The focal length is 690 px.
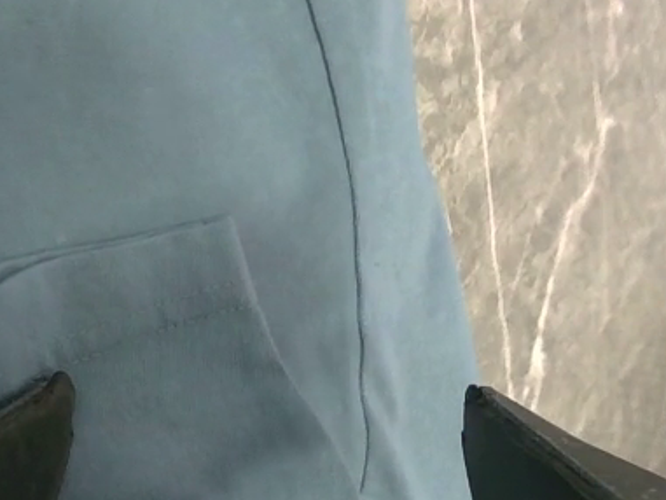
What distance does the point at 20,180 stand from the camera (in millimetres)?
146

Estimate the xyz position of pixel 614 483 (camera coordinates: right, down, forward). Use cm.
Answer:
(3.7, 3.1, 9.0)

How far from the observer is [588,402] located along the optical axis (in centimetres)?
35.7

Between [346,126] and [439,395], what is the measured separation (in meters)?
0.106

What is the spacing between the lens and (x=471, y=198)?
0.278 m

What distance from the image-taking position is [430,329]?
0.255 m

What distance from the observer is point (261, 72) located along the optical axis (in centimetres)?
20.0

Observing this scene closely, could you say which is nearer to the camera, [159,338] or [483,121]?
[159,338]

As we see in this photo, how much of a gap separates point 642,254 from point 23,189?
0.367m

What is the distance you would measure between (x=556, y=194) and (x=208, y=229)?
0.206 meters

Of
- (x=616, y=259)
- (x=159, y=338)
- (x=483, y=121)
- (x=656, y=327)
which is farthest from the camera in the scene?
(x=656, y=327)

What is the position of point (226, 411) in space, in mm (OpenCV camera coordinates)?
(-29, 45, 184)

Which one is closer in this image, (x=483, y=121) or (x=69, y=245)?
(x=69, y=245)

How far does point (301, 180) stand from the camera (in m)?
0.210

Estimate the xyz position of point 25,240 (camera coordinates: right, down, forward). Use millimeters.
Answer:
(-67, -2, 146)

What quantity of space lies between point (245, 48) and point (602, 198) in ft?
0.804

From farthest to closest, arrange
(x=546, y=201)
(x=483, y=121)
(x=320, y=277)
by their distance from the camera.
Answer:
(x=546, y=201)
(x=483, y=121)
(x=320, y=277)

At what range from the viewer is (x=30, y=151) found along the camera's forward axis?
0.487 feet

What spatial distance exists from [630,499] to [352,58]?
175 millimetres

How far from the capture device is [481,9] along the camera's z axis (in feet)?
0.947

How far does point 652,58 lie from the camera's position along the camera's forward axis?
0.433 metres

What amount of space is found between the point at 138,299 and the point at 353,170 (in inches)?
3.53

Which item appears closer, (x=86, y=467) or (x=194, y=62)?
(x=86, y=467)
